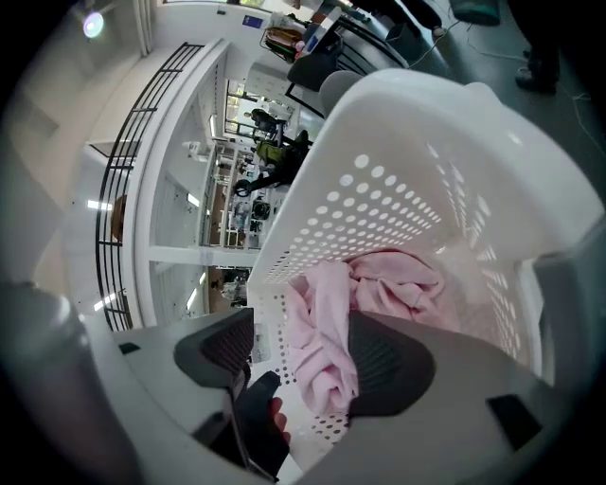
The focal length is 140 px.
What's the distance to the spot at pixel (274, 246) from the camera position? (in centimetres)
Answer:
It's 16.7 cm away.
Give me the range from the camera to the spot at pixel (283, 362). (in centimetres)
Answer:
Looks like 25.2 cm.
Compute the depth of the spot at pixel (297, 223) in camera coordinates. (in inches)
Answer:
Estimated at 5.2 in.
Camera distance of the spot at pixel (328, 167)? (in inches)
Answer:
Maybe 3.4 in.
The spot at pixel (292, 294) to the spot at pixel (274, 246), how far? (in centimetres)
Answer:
About 14.2 cm, straight-line.
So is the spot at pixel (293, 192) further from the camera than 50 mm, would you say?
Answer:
Yes.
